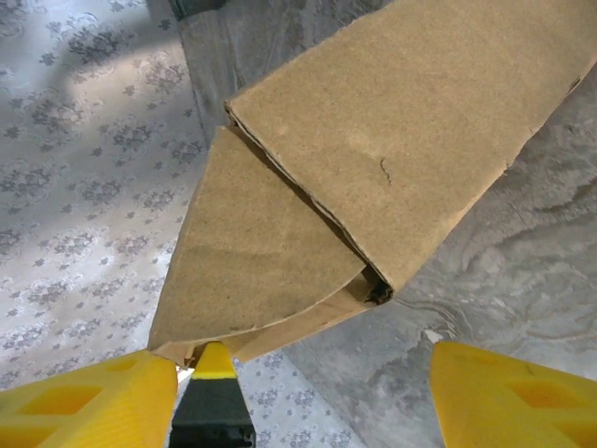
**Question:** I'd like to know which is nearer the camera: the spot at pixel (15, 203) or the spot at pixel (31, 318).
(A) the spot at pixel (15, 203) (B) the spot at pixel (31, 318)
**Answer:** (A)

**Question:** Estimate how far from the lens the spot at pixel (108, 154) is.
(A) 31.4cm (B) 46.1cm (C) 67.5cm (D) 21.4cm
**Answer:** (B)

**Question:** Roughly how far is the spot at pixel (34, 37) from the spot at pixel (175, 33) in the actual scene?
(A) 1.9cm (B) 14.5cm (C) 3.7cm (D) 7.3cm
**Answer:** (B)

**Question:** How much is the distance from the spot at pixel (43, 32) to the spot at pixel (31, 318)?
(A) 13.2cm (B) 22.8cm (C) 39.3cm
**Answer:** (C)

